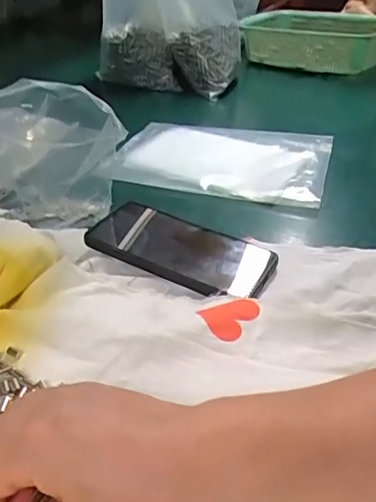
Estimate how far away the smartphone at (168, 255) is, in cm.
45.9
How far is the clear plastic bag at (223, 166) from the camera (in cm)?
63.2
